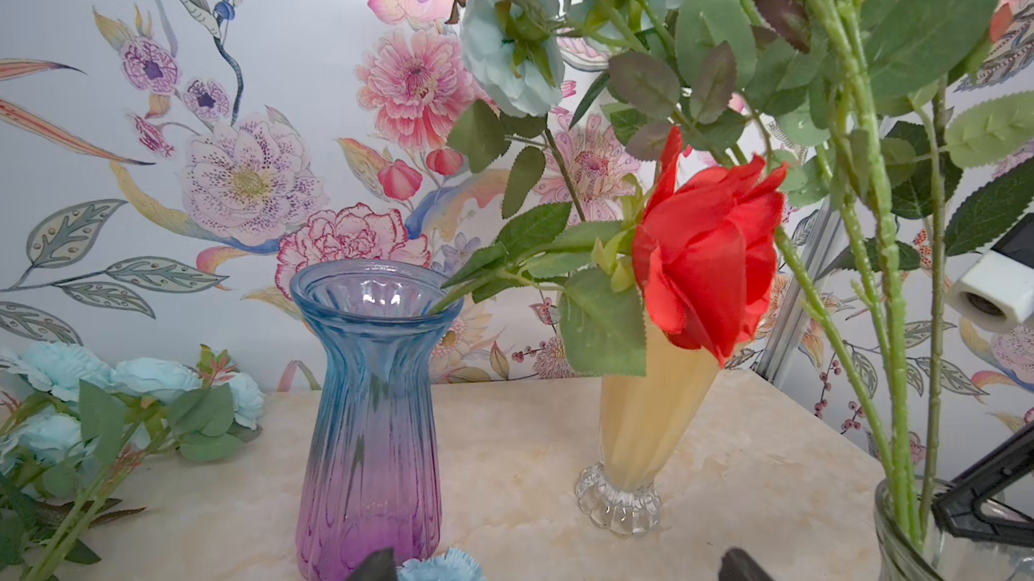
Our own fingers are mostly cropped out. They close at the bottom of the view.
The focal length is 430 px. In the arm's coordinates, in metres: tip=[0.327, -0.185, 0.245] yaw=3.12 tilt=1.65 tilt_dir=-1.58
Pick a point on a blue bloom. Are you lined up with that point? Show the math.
Blue bloom: pixel (53, 365)
Where the gripper would land if it went straight down: below the picture
Error right in the picture ~ -0.366 m
Error up in the picture ~ 0.224 m
Picture right, in the arm's axes = (cos(yaw), sin(yaw)) = (cos(3.12), sin(3.12)) = (-1.000, 0.022)
Picture up, in the arm's axes = (-sin(yaw), cos(yaw)) = (-0.022, -1.000)
Move = error right * picture right + error up * picture up = -0.366 * (-1.000, 0.022) + 0.224 * (-0.022, -1.000) = (0.361, -0.232) m
Target = tip + move = (0.327, -0.185) + (0.361, -0.232) = (0.688, -0.417) m
Distance to move = sqrt(0.361**2 + (-0.232)**2) = 0.429 m
Lined up (within 0.02 m)? 0.429 >= 0.02, so no
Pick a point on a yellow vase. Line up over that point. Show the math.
Yellow vase: pixel (648, 408)
Where the gripper would land if it went straight down: below the picture
Error right in the picture ~ 0.094 m
Error up in the picture ~ 0.243 m
Picture right, in the arm's axes = (cos(yaw), sin(yaw)) = (cos(3.12), sin(3.12)) = (-1.000, 0.022)
Picture up, in the arm's axes = (-sin(yaw), cos(yaw)) = (-0.022, -1.000)
Move = error right * picture right + error up * picture up = 0.094 * (-1.000, 0.022) + 0.243 * (-0.022, -1.000) = (-0.099, -0.241) m
Target = tip + move = (0.327, -0.185) + (-0.099, -0.241) = (0.228, -0.426) m
Distance to move = sqrt((-0.099)**2 + (-0.241)**2) = 0.261 m
Lined up to begin with (within 0.02 m)? 0.261 >= 0.02, so no
